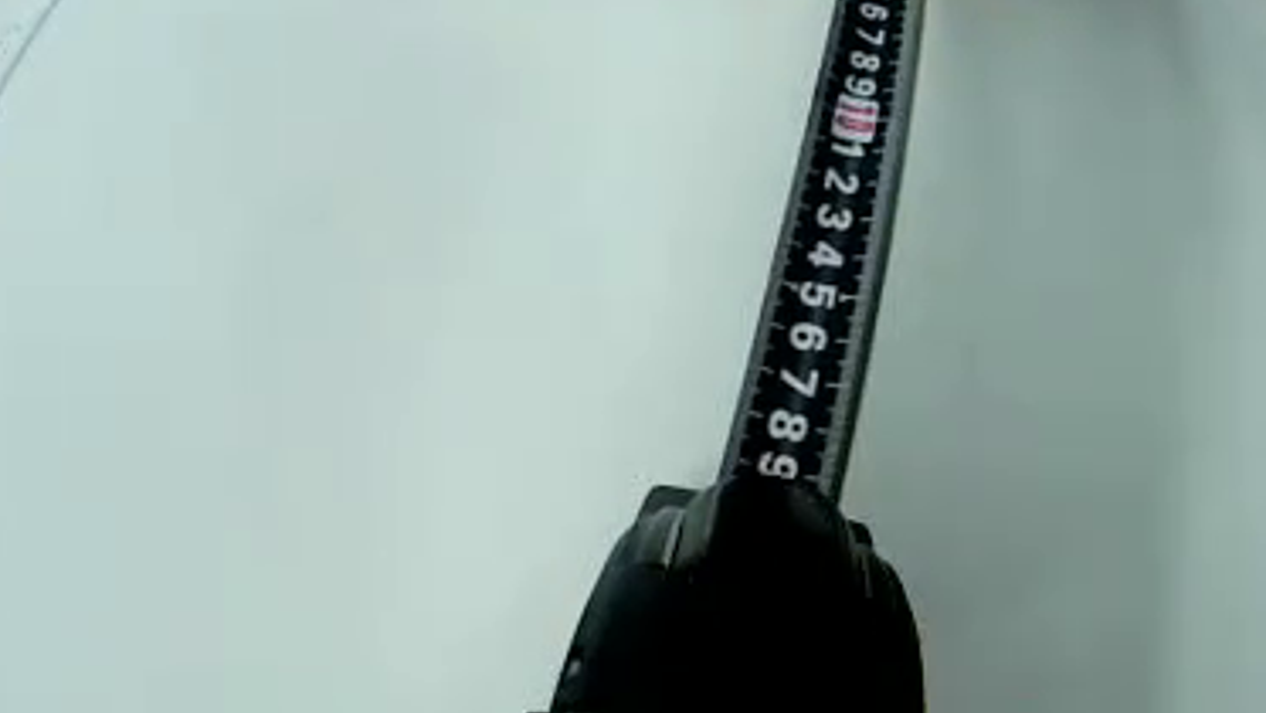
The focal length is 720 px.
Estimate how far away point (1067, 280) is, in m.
0.170
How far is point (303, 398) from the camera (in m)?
0.157
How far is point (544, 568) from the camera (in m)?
0.149
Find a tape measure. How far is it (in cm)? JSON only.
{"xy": [792, 426], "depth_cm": 15.2}
